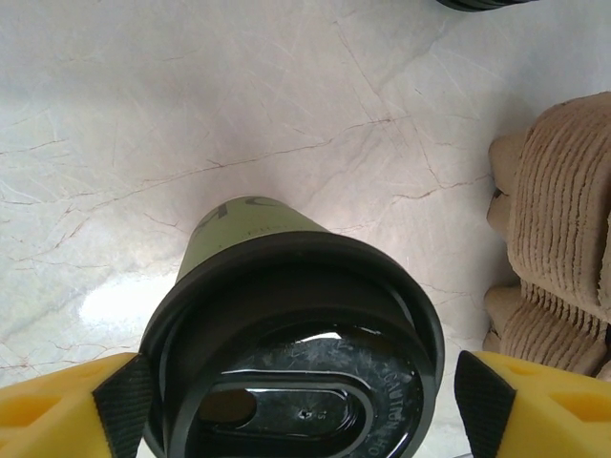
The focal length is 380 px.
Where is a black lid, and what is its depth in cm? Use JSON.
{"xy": [286, 315], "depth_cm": 8.4}
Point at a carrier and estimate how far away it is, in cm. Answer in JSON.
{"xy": [563, 229], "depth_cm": 16.9}
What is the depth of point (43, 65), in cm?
15.8
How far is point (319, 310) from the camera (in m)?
0.09
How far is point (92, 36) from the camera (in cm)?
16.0
